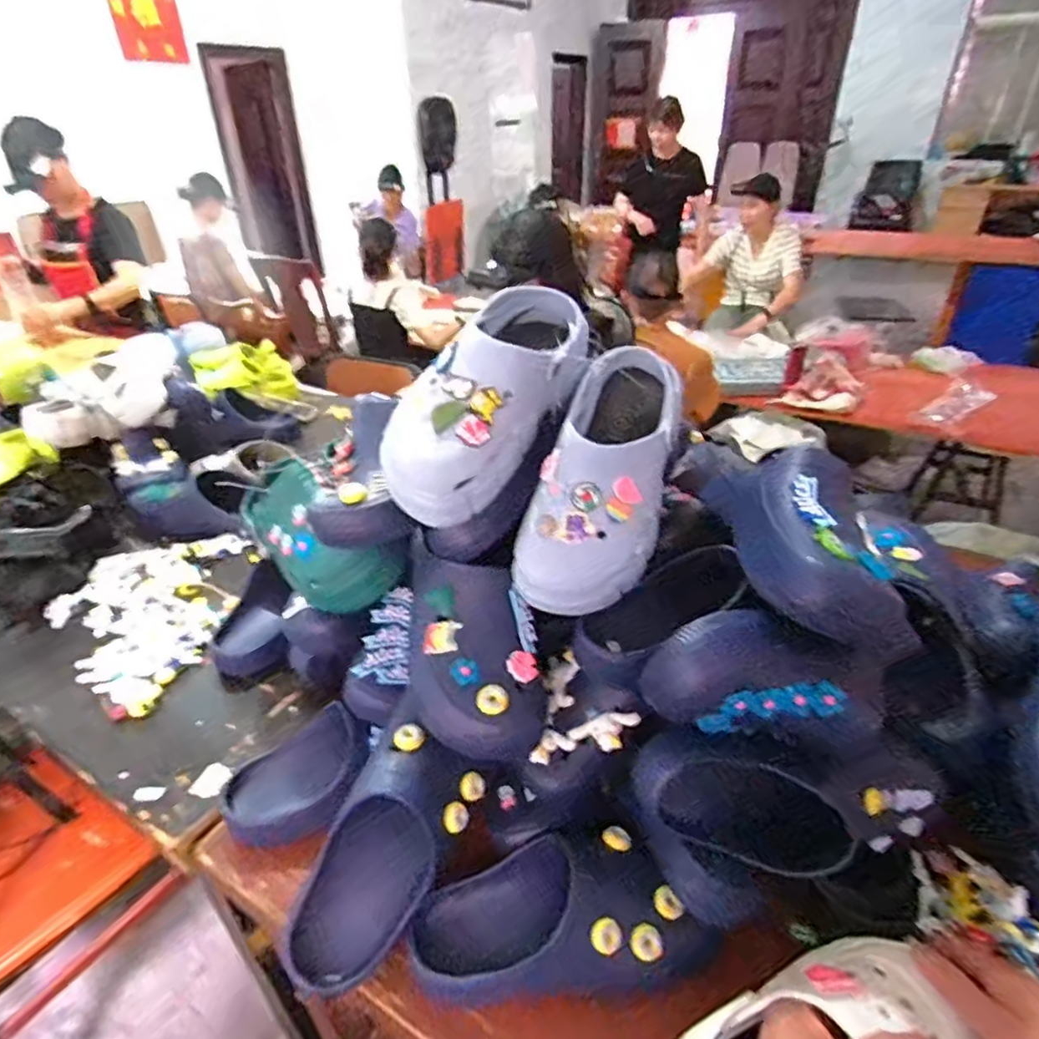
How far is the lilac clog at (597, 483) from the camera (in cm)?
55.9
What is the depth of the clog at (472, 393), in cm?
55.7
